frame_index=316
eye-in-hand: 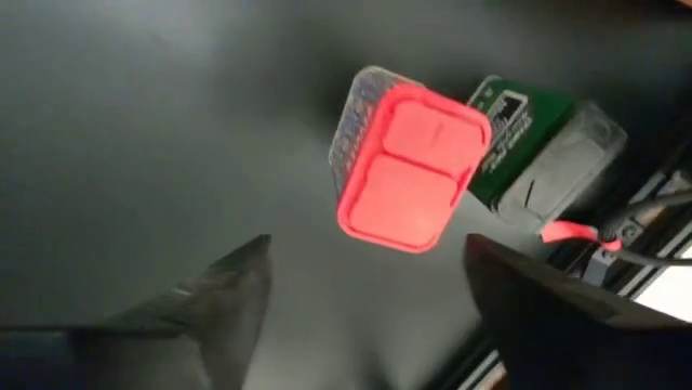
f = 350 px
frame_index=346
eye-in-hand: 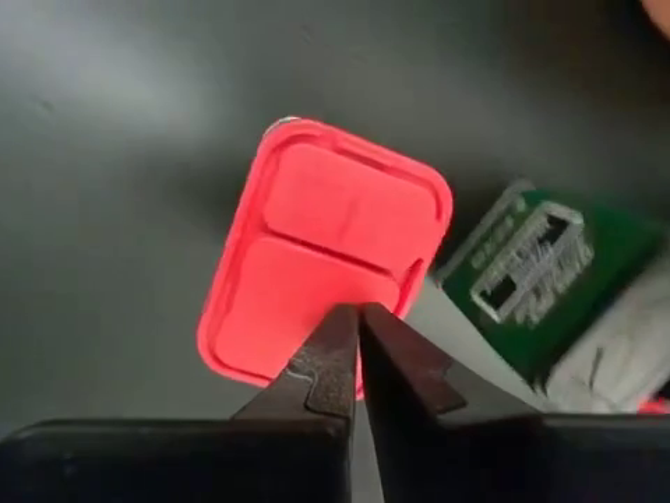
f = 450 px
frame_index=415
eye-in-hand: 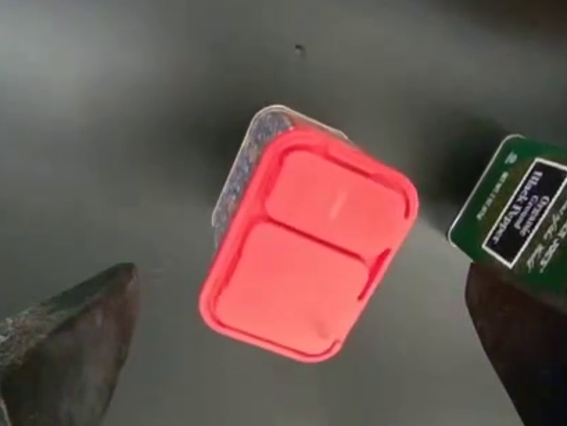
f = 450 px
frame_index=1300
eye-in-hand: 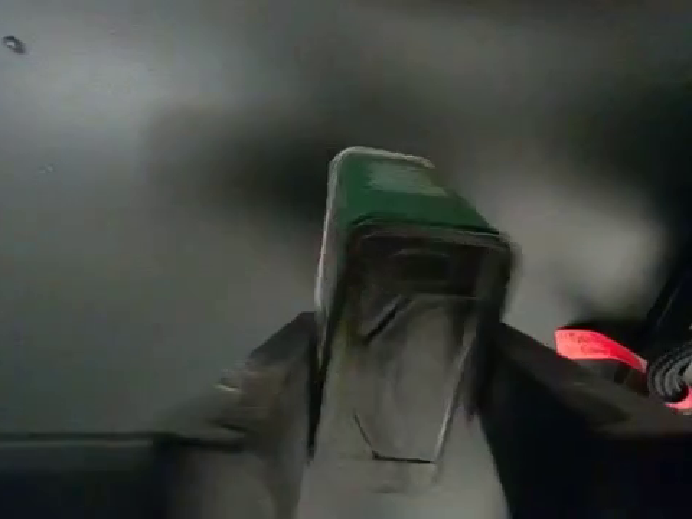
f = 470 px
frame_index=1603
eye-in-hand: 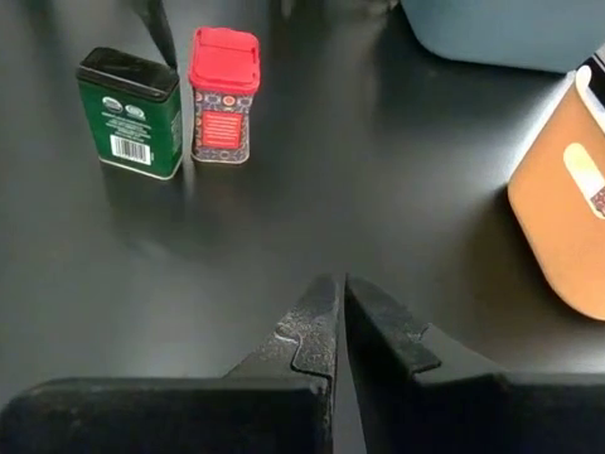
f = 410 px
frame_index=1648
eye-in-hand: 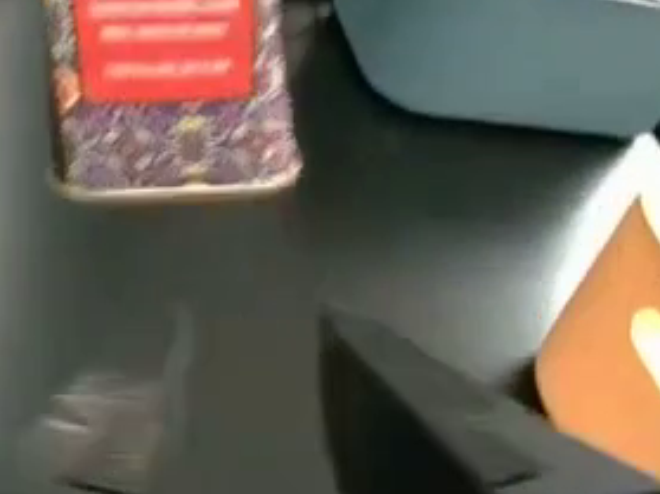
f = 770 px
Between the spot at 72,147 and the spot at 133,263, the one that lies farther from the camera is the spot at 133,263.
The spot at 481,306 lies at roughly 43.4 cm from the camera.
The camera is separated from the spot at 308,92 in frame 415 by 19.1 cm.
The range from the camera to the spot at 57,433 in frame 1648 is 6.5 cm.
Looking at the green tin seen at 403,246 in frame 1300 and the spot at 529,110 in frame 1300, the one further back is the spot at 529,110 in frame 1300.
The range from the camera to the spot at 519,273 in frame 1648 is 46.4 cm.
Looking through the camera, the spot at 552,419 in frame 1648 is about 38.8 cm away.
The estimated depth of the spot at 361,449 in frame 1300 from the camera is 9.2 cm.
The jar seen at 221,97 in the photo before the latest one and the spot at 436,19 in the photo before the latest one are 30.5 cm apart.
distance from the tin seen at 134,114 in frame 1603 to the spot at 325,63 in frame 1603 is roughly 24.1 cm
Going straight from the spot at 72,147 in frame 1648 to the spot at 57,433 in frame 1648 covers 7.2 cm.
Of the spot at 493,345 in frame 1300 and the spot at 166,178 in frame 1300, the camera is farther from the spot at 166,178 in frame 1300.
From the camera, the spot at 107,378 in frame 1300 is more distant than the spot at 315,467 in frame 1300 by 8.9 cm.
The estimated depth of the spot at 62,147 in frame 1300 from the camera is 14.8 cm.
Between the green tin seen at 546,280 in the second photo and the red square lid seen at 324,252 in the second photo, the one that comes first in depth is the red square lid.
